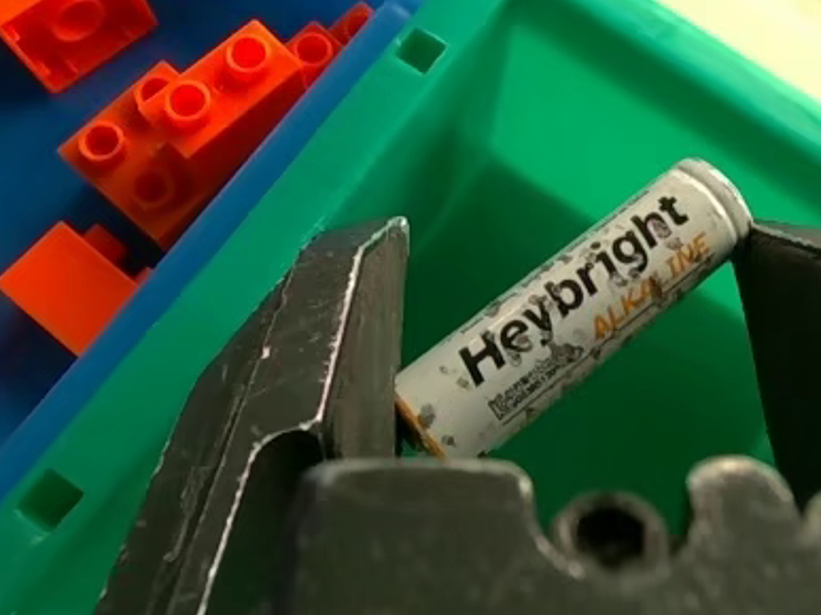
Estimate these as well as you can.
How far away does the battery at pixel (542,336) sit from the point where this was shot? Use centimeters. 10.2 cm
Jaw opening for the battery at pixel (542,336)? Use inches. 0.5 in
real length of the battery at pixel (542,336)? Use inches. 2.0 in
